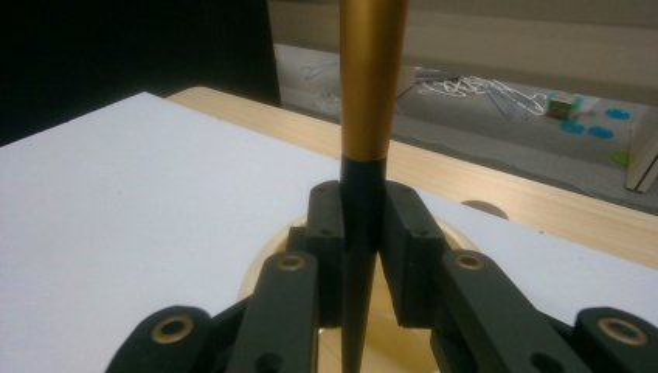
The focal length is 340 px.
* **nearer item, point x=562, y=350 vs point x=112, y=260:** Point x=562, y=350.
* **nearer item, point x=126, y=185 vs point x=314, y=97:** Point x=126, y=185.
* **nearer item, point x=81, y=235 vs point x=331, y=95:** Point x=81, y=235.
* **point x=551, y=103 camera range:** 182.6 centimeters.
* **Euclidean distance point x=126, y=185 to point x=551, y=103:** 210.9 centimeters.
